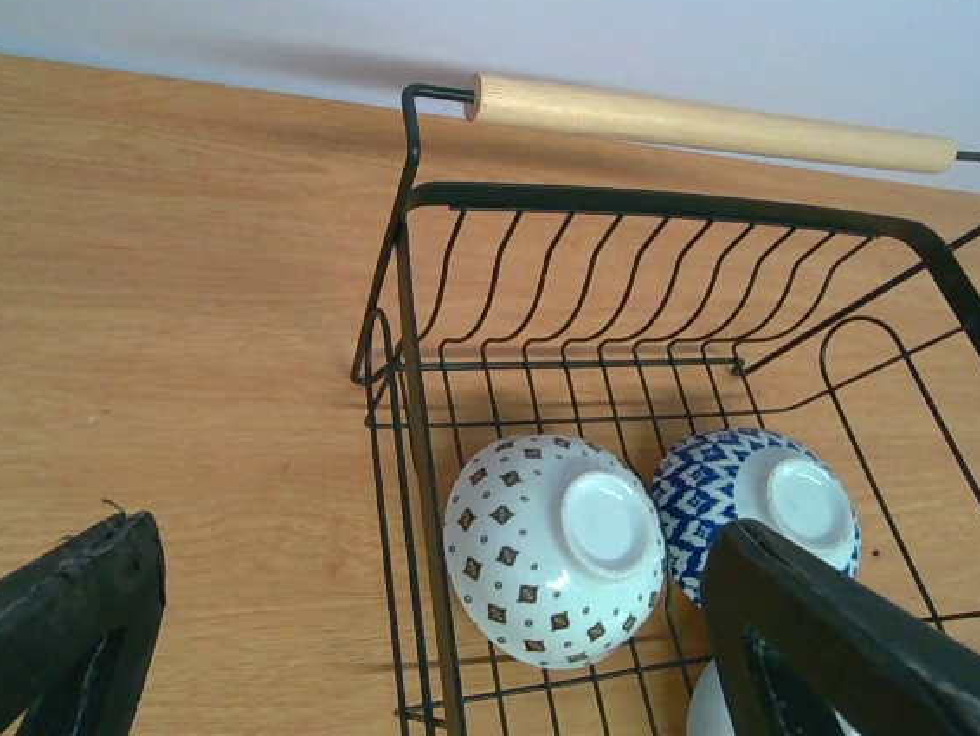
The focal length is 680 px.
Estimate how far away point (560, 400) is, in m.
0.426
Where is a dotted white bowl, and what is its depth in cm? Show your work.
Location: (554, 541)
Endpoints: (554, 437), (554, 667)
Span in pixels = 667 - 437 = 230 px
Actual span ≈ 10.6 cm
Depth = focal length · actual span / span in pixels = 680 · 10.6 / 230 = 31.3 cm
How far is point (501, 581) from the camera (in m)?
0.305
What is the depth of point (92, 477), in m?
0.330
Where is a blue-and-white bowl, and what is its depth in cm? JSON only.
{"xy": [719, 477], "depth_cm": 35.9}
